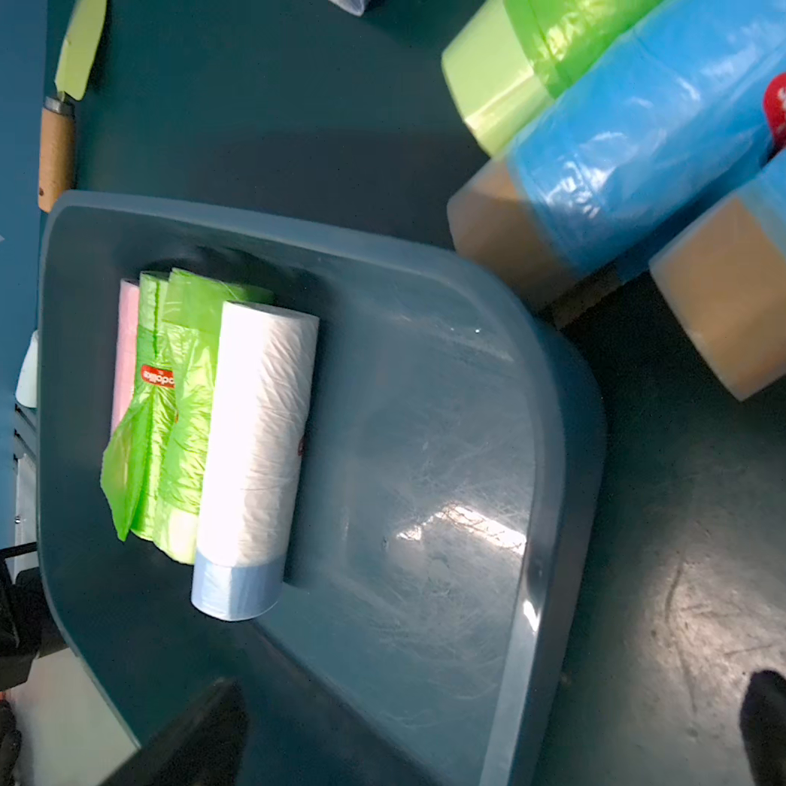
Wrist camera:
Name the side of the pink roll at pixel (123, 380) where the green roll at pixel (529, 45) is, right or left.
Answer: right
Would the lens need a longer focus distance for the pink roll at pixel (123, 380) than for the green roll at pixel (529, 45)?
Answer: yes
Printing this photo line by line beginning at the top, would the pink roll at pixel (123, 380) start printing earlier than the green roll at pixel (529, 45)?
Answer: no
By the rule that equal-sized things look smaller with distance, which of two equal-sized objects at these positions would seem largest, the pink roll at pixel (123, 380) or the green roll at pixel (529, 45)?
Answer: the green roll
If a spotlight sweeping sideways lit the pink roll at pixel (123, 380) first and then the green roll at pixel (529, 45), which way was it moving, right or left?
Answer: right
